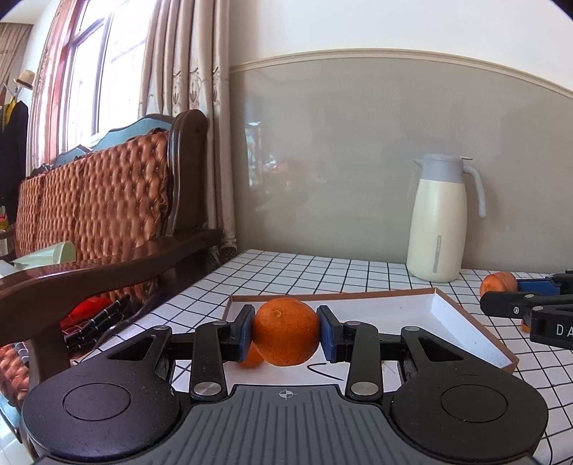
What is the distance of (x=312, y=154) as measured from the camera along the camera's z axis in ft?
2.230

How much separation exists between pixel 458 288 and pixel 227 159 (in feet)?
2.210

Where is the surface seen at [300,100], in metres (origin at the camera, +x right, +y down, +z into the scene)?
(0.037, -0.397, 0.649)

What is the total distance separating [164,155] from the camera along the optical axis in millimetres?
618

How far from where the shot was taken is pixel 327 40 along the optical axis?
585 millimetres

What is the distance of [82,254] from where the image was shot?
28.49 inches

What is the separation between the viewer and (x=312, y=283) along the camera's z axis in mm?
537

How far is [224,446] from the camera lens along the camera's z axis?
0.041 metres

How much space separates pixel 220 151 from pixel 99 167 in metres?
0.447

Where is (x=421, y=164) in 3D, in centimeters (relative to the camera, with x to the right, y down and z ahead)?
(29.4, -18.1, 51.4)

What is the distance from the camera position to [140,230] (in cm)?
62.4

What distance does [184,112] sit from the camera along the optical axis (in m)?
0.613

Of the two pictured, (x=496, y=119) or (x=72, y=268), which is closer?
(x=72, y=268)

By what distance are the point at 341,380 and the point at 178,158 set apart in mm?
602

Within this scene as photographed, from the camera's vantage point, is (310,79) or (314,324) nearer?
(314,324)

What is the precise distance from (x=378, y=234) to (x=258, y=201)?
0.347 m

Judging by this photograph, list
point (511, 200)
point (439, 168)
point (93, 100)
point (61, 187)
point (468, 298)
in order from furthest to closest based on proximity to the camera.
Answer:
1. point (93, 100)
2. point (61, 187)
3. point (511, 200)
4. point (439, 168)
5. point (468, 298)

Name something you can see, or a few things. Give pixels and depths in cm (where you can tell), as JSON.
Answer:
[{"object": "smaller orange fruit", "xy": [251, 357]}, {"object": "white tray", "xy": [441, 302], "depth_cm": 37.2}, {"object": "wooden armchair", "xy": [118, 229], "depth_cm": 65.6}]
